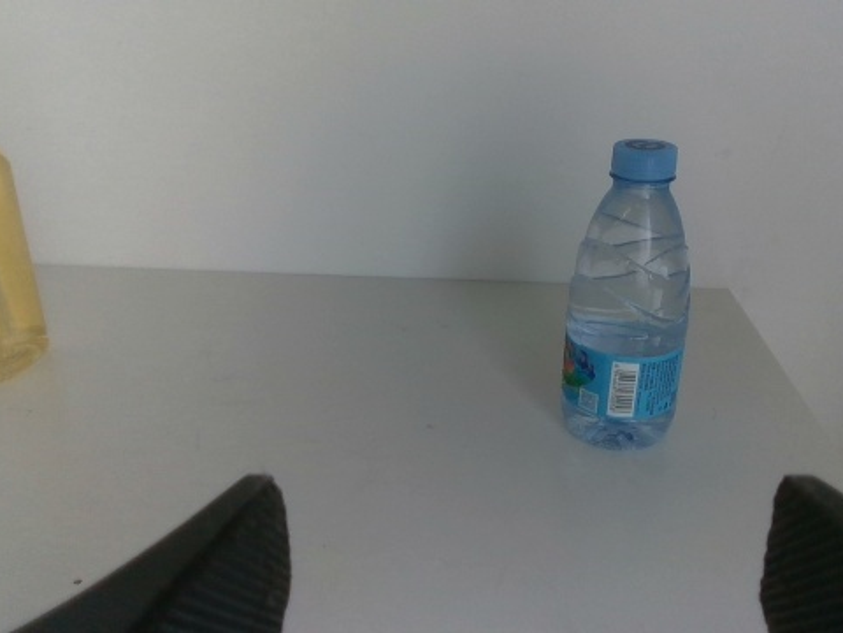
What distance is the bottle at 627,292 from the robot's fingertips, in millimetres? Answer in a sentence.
The distance separating the bottle at 627,292 from the fingertips is 299 mm.
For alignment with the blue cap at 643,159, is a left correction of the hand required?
no
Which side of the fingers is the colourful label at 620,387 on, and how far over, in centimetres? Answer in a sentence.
I need to move sideways to line up with the colourful label at 620,387, and the move is 6.2 cm right.
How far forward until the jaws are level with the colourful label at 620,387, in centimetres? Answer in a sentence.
Along where the gripper points, the separation between its tips and the colourful label at 620,387 is 28.5 cm.
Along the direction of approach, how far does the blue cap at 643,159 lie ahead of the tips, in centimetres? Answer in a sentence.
The fingertips would draw even with the blue cap at 643,159 after a forward move of 28.6 cm.
